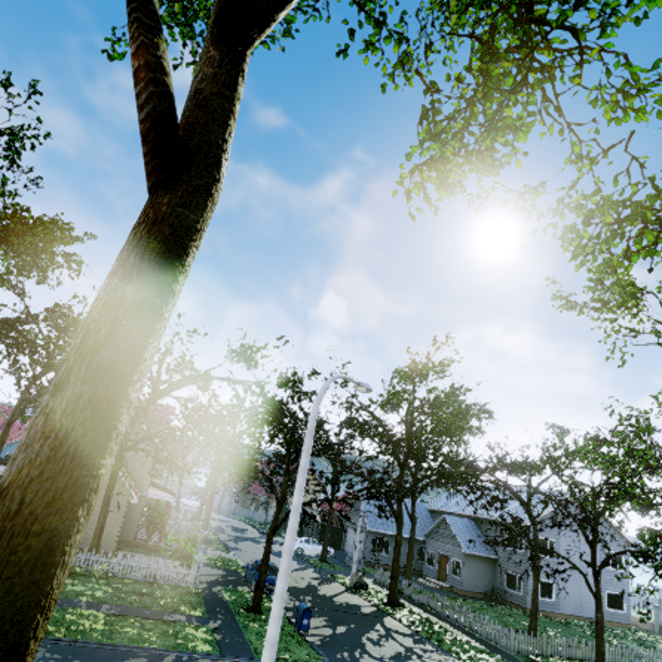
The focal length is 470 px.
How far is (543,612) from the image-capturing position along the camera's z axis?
122 ft

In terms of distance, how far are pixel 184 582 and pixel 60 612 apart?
758cm

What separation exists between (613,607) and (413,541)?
16643 millimetres

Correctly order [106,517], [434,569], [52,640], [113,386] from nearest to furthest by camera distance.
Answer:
1. [113,386]
2. [52,640]
3. [106,517]
4. [434,569]

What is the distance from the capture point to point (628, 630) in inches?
1542

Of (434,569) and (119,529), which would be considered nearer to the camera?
(119,529)

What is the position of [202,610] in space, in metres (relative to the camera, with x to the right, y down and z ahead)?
(-5.55, 11.96, 20.41)

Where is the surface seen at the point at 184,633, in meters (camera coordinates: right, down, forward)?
(-5.39, 11.04, 17.44)

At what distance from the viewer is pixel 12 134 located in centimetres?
2417

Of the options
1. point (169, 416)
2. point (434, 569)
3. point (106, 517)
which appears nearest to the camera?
point (106, 517)

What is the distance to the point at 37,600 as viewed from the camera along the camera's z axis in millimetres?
4499

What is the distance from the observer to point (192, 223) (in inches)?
243

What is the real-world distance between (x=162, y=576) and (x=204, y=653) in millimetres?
8268

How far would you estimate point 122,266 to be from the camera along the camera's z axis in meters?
5.69

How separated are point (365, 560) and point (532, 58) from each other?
44634 millimetres

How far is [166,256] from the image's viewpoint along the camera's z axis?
19.3 ft

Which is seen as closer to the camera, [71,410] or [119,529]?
[71,410]

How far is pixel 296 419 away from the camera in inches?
999

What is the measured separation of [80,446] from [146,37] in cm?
550

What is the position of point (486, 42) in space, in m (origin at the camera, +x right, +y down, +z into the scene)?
(3.53, -6.62, 10.89)

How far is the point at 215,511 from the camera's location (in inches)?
2976

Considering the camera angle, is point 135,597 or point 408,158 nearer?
point 408,158

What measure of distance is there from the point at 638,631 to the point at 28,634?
48501mm
